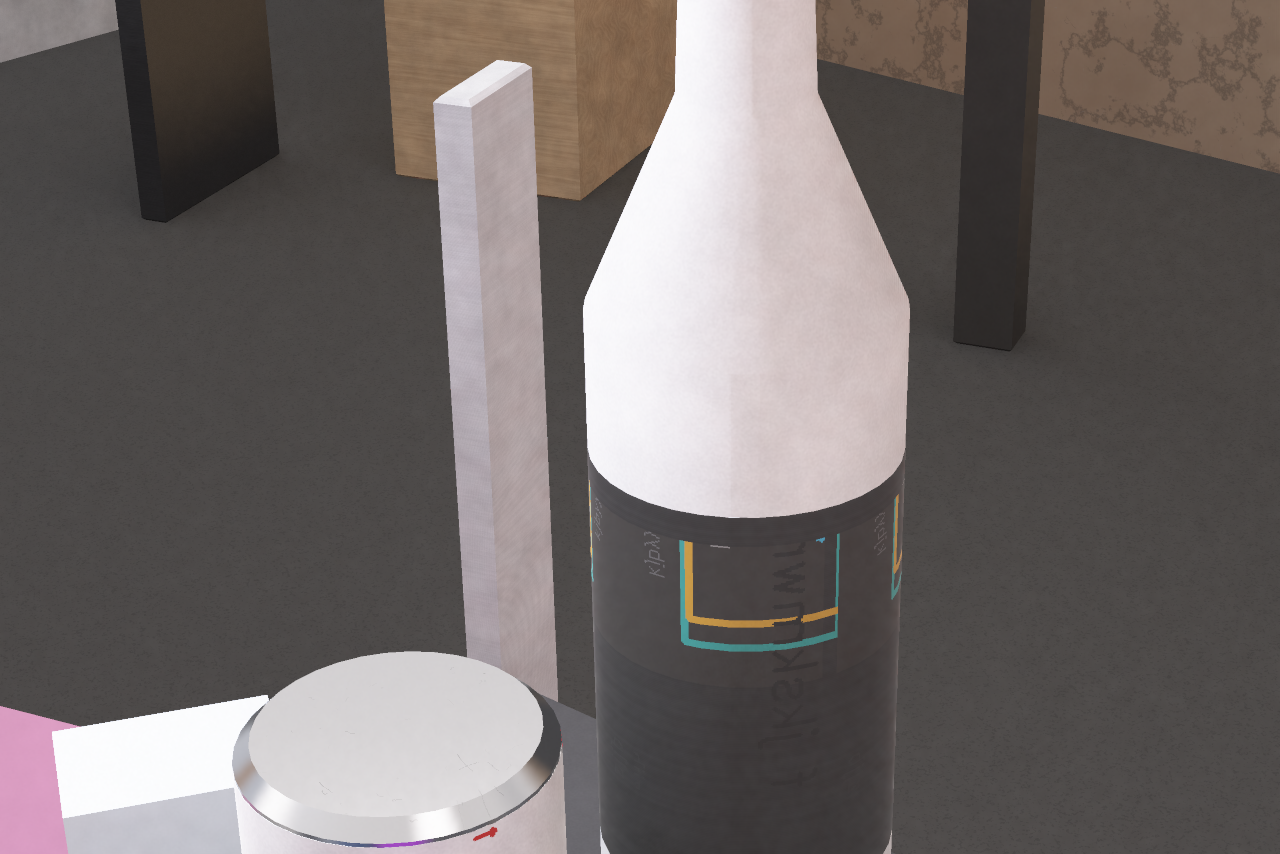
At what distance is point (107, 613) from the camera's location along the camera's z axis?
96.95 inches

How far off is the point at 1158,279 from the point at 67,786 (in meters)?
2.757

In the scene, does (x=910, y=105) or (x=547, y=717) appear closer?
(x=547, y=717)

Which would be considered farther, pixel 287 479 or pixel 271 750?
pixel 287 479

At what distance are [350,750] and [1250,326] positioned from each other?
2.687 metres

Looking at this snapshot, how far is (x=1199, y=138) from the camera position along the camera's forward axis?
3631 mm

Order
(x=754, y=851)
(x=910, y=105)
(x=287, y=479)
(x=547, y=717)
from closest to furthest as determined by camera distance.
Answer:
(x=547, y=717) < (x=754, y=851) < (x=287, y=479) < (x=910, y=105)

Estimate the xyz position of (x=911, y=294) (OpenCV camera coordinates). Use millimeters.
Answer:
(367, -179, 3172)

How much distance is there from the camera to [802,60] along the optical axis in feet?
1.673

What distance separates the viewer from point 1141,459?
2729mm

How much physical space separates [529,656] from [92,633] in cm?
68.1

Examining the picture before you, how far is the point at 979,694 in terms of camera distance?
229.2 centimetres

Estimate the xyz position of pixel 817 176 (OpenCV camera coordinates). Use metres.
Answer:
(0.039, -0.055, 0.516)

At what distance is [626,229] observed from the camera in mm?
530

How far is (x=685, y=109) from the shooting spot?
20.33 inches

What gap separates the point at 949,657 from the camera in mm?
2354

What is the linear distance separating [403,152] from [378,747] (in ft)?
10.264

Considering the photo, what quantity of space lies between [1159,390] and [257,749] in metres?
2.482

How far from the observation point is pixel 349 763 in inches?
20.29

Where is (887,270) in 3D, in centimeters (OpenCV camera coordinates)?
(5.6, -3.6, 53.3)

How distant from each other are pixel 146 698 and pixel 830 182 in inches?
74.82

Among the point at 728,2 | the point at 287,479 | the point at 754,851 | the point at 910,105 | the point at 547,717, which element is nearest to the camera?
the point at 728,2

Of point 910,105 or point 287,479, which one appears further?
point 910,105
